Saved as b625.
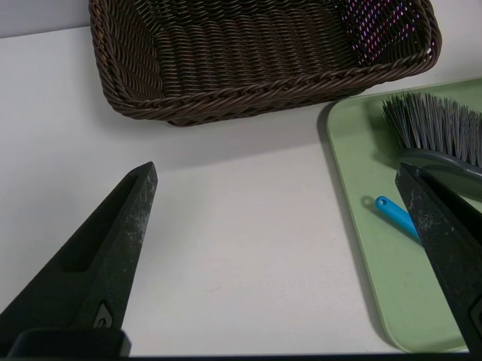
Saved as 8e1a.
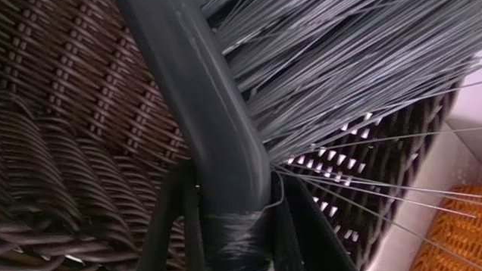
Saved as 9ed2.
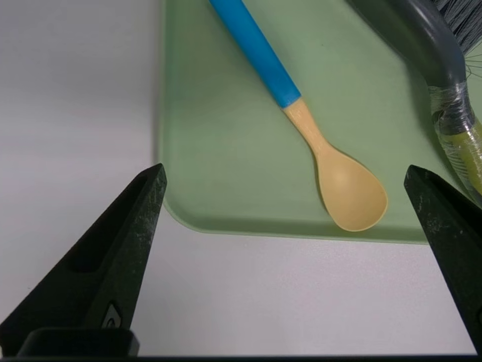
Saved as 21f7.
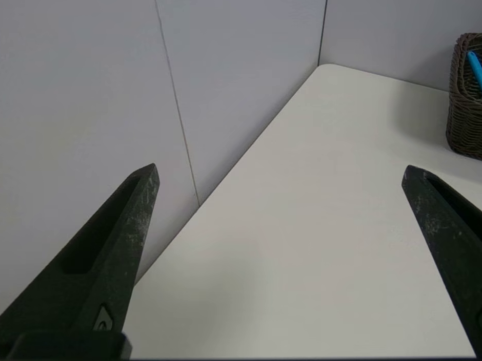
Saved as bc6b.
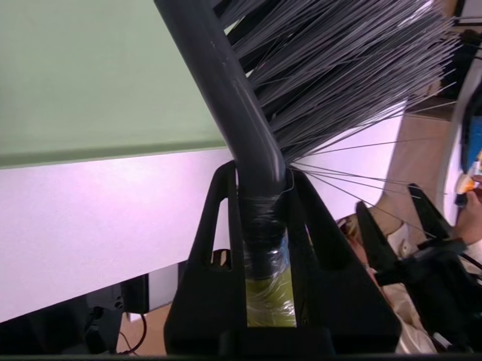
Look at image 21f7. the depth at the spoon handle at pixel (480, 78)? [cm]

45.9

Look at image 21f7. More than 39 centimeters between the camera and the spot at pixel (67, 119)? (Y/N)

N

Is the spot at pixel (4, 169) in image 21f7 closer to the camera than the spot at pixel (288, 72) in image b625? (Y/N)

Y

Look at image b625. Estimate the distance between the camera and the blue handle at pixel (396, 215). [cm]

31.1

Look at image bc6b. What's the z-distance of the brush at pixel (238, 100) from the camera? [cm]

9.8

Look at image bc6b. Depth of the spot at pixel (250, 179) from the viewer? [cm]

10.8

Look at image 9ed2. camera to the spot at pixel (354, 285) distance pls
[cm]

25.7

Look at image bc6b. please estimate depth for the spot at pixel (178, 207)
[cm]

35.9

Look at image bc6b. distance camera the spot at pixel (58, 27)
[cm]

23.4

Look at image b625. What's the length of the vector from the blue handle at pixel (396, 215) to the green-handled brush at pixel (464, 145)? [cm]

9.4

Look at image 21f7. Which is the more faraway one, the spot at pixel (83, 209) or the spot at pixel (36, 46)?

spot at pixel (83, 209)

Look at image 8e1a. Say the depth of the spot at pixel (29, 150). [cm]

15.5

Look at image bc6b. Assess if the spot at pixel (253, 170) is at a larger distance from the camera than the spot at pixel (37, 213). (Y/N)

N

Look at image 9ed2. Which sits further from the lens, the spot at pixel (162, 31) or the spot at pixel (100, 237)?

spot at pixel (162, 31)

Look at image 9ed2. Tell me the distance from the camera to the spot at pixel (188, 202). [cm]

22.5

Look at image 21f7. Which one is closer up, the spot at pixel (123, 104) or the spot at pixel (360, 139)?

spot at pixel (123, 104)

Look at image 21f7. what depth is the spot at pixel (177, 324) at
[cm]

31.1

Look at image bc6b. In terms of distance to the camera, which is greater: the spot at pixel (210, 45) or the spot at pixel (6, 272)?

spot at pixel (6, 272)

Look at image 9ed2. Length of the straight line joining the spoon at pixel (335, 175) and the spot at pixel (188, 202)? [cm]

10.3

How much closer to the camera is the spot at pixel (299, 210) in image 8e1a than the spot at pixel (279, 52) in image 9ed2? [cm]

6.4

